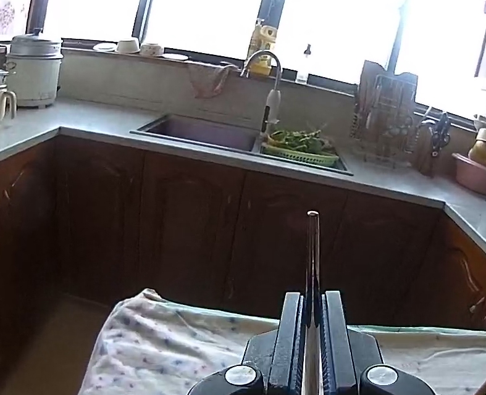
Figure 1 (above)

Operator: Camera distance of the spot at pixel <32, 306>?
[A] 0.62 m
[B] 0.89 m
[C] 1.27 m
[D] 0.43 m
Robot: C
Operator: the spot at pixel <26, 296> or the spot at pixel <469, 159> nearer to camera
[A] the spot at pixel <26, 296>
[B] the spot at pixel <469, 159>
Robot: A
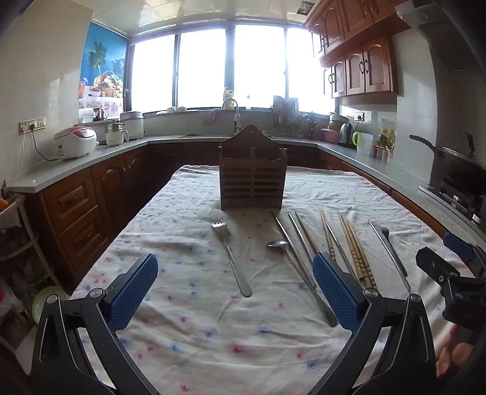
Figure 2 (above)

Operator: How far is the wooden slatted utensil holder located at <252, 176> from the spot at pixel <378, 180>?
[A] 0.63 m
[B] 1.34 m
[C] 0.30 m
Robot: A
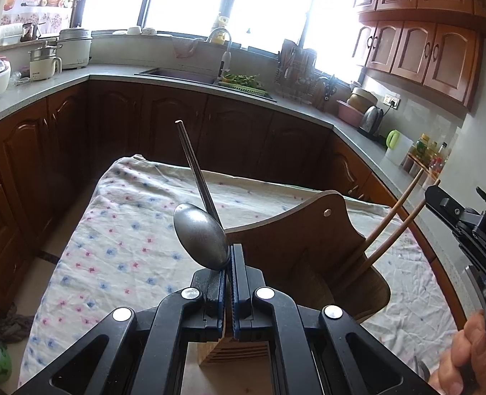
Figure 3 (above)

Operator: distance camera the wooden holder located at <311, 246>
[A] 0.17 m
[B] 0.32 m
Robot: A
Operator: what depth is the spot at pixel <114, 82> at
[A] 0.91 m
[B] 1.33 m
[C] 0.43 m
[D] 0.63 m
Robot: A
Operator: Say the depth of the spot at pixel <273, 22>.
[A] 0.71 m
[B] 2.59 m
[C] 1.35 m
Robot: C
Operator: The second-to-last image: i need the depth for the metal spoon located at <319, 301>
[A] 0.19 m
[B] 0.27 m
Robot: A
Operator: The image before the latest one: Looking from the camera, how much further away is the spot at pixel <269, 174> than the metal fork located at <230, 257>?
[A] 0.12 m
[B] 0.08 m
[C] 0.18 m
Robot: A
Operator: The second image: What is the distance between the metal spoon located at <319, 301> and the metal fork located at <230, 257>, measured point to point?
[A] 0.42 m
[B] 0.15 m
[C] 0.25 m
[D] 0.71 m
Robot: B
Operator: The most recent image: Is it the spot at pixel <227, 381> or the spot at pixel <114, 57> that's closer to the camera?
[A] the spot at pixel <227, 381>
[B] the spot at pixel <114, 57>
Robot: A
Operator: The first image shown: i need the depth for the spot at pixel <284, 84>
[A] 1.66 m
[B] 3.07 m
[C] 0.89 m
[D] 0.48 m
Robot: A
